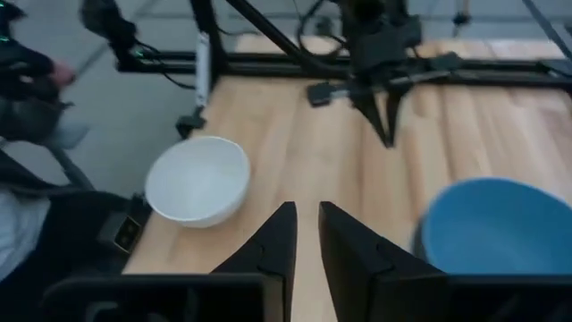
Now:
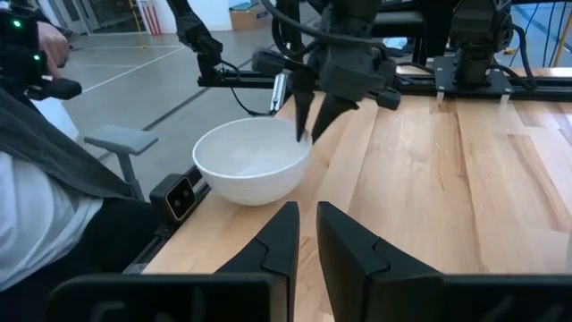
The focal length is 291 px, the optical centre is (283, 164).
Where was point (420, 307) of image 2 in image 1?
on the gripper
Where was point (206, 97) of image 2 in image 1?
hidden
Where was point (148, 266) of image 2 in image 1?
hidden
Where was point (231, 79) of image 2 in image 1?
[154, 64]
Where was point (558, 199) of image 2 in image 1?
[421, 193]
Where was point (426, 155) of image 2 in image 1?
[334, 157]
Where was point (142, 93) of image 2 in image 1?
[49, 35]
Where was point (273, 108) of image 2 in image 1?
[201, 104]
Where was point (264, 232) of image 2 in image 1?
on the gripper
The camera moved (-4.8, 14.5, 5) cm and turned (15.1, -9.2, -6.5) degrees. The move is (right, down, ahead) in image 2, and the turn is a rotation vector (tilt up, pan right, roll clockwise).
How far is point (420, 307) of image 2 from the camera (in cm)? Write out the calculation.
In image 1: it moves with the camera, so can't triangulate
Depth ≈ 4.4 cm
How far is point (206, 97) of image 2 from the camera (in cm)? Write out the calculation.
In image 1: hidden, so can't triangulate
Depth ≈ 286.1 cm
